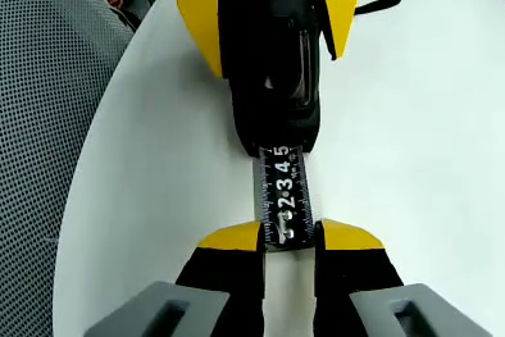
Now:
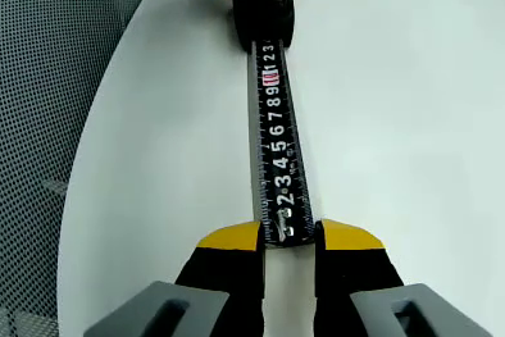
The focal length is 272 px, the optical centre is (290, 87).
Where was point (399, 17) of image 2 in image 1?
[443, 93]
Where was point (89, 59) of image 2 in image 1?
[64, 127]
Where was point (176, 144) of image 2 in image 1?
hidden
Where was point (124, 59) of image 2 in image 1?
[100, 141]
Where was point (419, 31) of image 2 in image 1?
[467, 114]
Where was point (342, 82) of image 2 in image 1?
[377, 205]
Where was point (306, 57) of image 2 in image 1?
[330, 164]
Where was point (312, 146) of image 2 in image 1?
hidden
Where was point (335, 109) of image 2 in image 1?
hidden
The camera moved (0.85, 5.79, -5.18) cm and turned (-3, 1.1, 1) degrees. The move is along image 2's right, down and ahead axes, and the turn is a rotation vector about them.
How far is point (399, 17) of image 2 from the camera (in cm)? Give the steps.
Same point in image 1: (443, 93)
Lens distortion: too large to triangulate
Depth ≈ 23.2 cm
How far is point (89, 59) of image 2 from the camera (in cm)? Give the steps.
Same point in image 1: (64, 127)
Lens distortion: too large to triangulate
Depth ≈ 22.3 cm
